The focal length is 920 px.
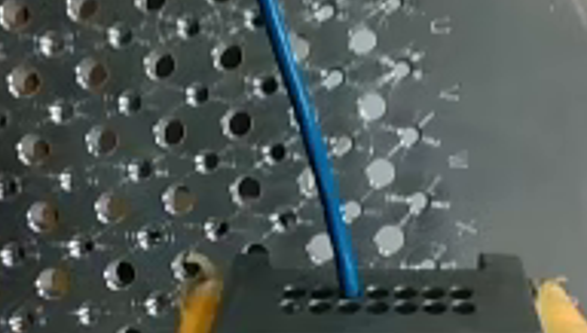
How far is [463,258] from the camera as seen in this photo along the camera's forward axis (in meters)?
0.267

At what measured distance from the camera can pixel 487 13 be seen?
0.878 ft

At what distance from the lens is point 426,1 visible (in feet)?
0.883

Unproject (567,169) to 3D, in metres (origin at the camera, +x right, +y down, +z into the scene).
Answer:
(0.080, 0.001, 0.265)

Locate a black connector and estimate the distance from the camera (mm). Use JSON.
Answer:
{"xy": [368, 325], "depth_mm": 123}

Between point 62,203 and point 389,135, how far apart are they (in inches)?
3.88

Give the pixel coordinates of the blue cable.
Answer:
[282, 32]

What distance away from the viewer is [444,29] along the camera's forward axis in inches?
10.58

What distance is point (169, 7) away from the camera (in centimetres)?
27.6

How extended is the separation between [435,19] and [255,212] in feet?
0.255

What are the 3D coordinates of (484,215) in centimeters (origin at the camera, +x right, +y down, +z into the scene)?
(5.6, 1.4, 26.7)

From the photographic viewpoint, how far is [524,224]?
266mm

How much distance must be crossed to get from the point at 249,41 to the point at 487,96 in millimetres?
72

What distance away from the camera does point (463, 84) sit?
0.268 metres

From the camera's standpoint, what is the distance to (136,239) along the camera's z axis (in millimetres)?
275

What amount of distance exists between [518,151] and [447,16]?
0.045m
